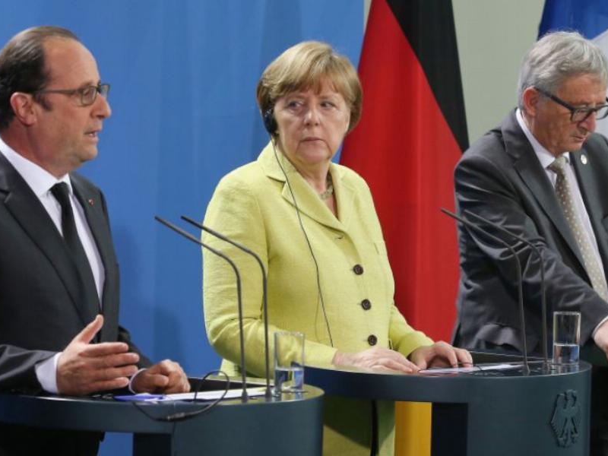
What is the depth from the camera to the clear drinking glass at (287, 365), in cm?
493.4
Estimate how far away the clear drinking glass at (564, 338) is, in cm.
592.6
